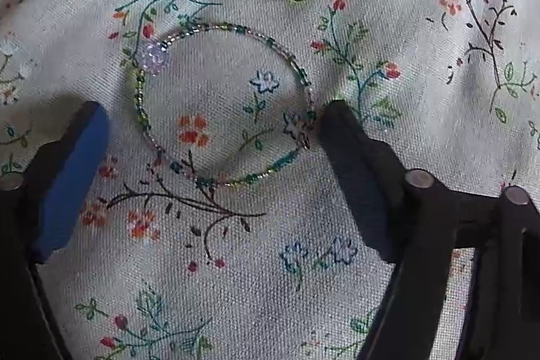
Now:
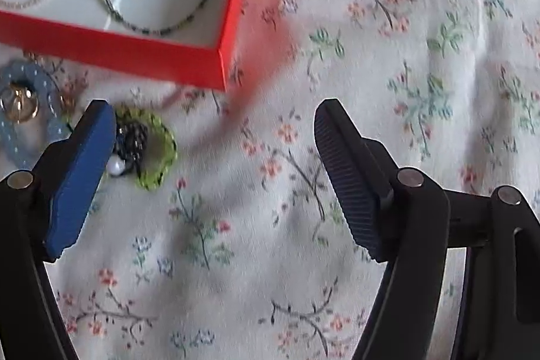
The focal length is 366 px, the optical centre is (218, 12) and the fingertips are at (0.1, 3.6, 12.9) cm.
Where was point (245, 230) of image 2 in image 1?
[417, 81]
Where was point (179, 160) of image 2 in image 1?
out of view
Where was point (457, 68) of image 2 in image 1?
out of view
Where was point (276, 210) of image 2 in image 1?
[452, 63]
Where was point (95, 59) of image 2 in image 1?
out of view
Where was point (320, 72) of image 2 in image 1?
out of view
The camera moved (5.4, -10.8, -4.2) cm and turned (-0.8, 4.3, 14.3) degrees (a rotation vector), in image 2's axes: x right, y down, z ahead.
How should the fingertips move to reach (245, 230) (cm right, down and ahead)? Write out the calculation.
Match in image 1: (417, 81)
Lens distortion: too large to triangulate
Estimated depth ≈ 16.5 cm
Right of the camera ≈ 1.4 cm
Down from the camera ≈ 11.3 cm
Offset = (right, down, depth) - fingertips = (1.4, 11.3, 16.5) - (0.1, 3.6, 12.9) = (1.3, 7.7, 3.6) cm
If I closed now, would that point be between the fingertips? no
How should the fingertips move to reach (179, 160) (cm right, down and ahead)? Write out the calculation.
Match in image 1: out of view, so can't triangulate
Estimated depth ≈ 18.7 cm
Right of the camera ≈ -2.1 cm
Down from the camera ≈ 8.1 cm
Offset = (right, down, depth) - fingertips = (-2.1, 8.1, 18.7) - (0.1, 3.6, 12.9) = (-2.2, 4.5, 5.8) cm
If I closed now, would that point be between the fingertips? no
